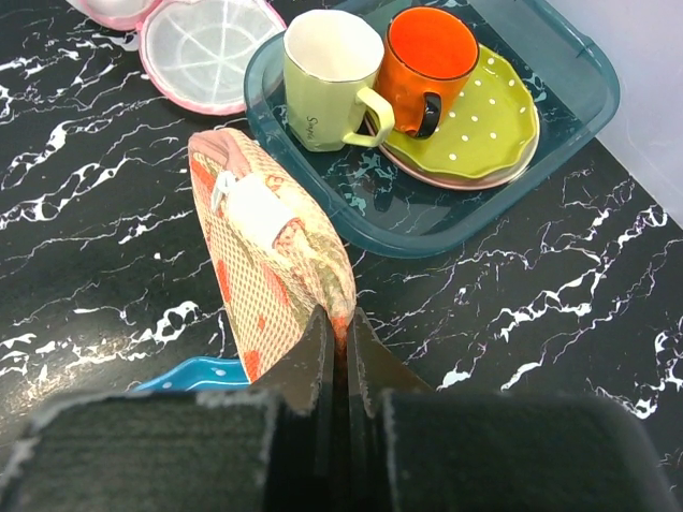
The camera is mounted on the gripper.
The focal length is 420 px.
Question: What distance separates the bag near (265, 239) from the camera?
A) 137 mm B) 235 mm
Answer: A)

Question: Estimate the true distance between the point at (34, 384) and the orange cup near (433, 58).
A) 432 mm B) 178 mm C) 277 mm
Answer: A)

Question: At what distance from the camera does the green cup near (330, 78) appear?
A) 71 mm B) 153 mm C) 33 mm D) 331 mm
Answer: D)

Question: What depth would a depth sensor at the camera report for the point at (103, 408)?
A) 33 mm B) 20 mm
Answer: A)

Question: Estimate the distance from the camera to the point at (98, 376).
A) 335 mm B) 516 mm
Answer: A)

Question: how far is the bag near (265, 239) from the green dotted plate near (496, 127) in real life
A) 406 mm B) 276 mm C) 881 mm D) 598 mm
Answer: A)

